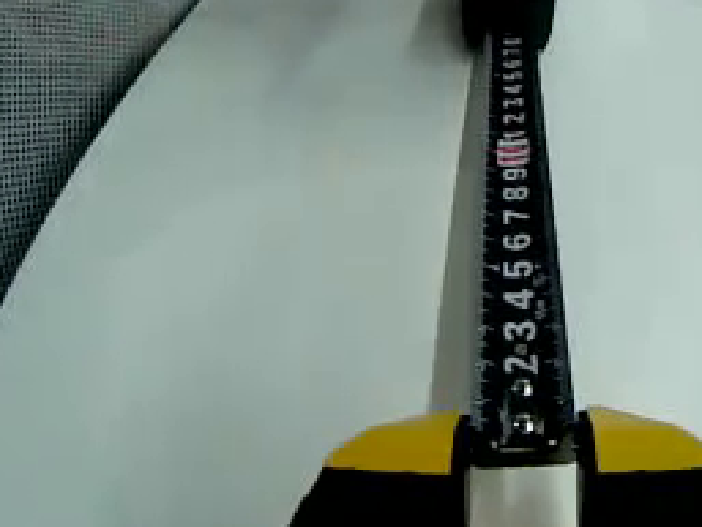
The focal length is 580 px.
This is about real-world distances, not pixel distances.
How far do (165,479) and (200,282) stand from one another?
0.244 feet

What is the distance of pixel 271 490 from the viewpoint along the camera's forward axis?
16.6 cm

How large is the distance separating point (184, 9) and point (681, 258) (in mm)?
335

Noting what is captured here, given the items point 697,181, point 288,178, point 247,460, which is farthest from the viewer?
point 288,178

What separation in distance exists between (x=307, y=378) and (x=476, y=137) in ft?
0.391

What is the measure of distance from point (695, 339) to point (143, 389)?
185mm

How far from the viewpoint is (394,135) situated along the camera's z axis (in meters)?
0.239

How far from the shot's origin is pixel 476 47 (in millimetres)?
255

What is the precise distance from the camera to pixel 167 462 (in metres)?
0.177

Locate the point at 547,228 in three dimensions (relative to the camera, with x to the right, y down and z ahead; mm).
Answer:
(54, -9, 153)

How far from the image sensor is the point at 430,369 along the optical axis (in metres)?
0.177

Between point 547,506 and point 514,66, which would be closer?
point 547,506

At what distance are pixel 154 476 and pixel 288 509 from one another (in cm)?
4.7

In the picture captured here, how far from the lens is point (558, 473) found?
0.493 feet

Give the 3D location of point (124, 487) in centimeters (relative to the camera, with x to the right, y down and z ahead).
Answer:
(-7.9, 7.6, 17.4)

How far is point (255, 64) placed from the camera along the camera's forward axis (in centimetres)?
29.0

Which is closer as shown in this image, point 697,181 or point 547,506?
point 547,506

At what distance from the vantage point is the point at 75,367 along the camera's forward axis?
0.204 m

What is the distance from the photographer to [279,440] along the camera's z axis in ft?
0.573

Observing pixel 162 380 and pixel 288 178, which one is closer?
pixel 162 380

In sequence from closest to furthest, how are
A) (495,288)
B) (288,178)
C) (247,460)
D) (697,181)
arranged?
1. (495,288)
2. (247,460)
3. (697,181)
4. (288,178)

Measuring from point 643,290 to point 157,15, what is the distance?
326 mm

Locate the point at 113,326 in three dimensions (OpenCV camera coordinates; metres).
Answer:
(-0.093, 0.027, 0.211)
